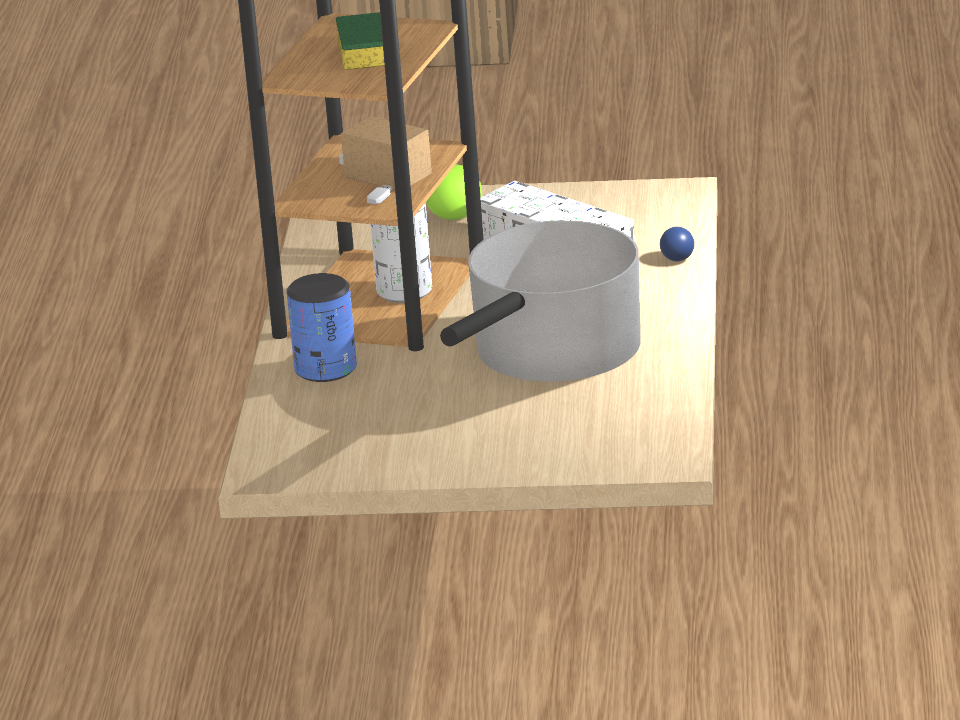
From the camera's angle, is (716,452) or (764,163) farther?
(764,163)

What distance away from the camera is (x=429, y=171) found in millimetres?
4523

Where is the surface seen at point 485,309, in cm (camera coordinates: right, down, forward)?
(0.6, -5.7, 426.9)

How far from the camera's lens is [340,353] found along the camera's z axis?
4407 mm

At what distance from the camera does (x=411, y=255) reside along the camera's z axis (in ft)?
14.505

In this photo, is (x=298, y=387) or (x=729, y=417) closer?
(x=298, y=387)

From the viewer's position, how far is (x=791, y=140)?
6926 mm

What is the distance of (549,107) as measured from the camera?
281.05 inches

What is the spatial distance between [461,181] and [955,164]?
220.4 centimetres

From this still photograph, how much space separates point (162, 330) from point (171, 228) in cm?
41.4

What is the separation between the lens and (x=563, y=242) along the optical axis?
451.5 centimetres

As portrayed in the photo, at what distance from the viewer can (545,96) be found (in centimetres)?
718.8

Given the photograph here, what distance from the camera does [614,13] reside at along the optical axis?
7.544 meters

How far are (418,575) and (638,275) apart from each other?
4.216 feet

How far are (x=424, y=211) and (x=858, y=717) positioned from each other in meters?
1.085

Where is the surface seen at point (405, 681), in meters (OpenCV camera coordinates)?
(-0.105, 0.454, 5.331)

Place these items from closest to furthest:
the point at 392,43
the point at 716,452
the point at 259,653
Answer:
1. the point at 392,43
2. the point at 259,653
3. the point at 716,452
